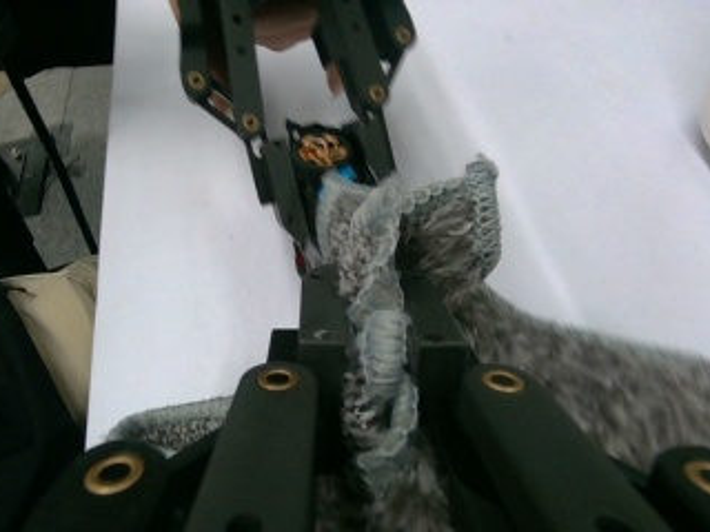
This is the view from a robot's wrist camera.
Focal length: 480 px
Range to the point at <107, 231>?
9.3 inches

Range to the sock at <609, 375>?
5.0 inches

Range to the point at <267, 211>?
9.4 inches

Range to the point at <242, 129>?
6.5 inches

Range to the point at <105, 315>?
8.3 inches

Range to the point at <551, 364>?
4.9 inches

